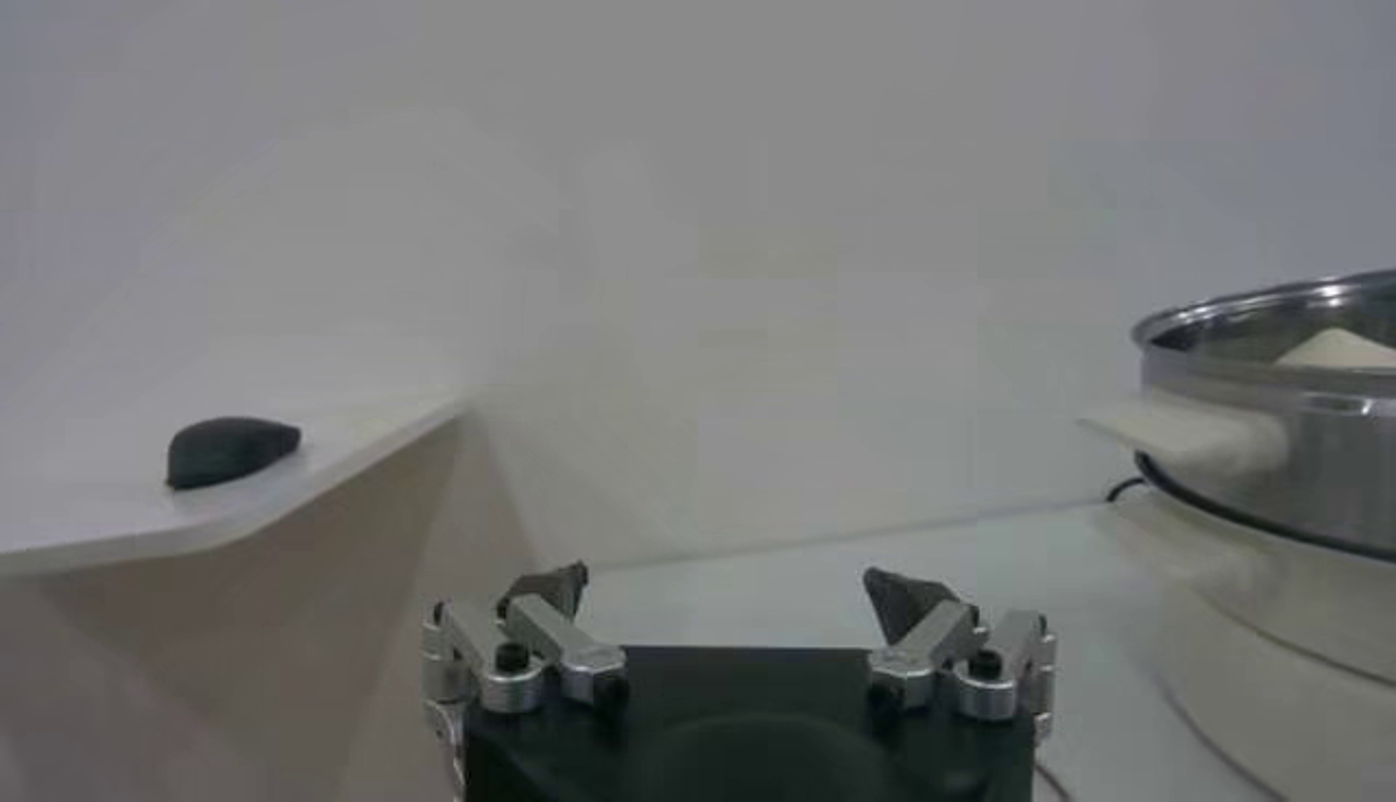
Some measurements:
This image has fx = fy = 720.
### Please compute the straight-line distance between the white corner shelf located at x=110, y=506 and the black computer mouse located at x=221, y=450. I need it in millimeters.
My estimate is 80 mm.

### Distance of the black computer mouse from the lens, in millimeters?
About 523 mm.

